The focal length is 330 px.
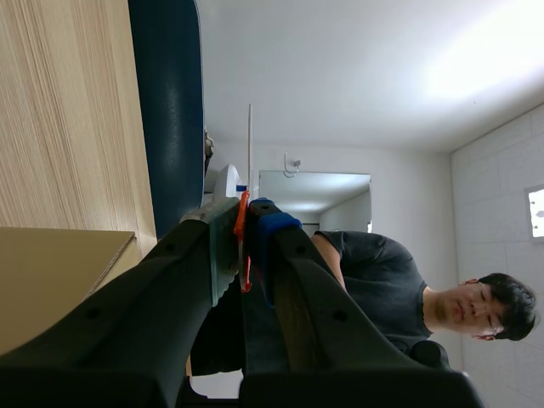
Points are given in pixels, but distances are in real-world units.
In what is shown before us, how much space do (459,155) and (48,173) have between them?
109.58 inches

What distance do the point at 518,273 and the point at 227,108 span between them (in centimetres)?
201.0

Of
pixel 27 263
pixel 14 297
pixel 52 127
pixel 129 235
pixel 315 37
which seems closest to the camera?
pixel 14 297

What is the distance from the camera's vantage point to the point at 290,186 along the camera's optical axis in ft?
9.311

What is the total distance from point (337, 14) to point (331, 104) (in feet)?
2.444

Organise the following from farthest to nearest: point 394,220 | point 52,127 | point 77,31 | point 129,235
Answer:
point 394,220 → point 77,31 → point 52,127 → point 129,235

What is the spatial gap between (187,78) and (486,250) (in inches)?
92.29

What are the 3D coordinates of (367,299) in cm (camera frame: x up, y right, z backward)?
(-27.6, 25.5, -93.7)

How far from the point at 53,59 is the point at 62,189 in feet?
0.366

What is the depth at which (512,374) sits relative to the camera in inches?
77.77

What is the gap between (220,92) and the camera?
186.9 cm

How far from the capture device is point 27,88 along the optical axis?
0.811 ft

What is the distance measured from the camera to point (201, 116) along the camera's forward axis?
59.4cm

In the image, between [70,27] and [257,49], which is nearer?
[70,27]

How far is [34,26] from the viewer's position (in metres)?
0.253

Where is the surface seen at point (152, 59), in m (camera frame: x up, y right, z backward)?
(0.213, -0.185, -0.491)

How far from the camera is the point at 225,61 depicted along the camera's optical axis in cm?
157.3

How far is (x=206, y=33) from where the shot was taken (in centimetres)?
136.9

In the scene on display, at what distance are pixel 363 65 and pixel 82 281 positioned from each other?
5.385 feet

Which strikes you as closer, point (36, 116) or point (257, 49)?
point (36, 116)

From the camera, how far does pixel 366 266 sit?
0.948 m

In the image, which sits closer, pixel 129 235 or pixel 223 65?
pixel 129 235

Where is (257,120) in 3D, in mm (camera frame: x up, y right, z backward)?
(546, -128, -2226)
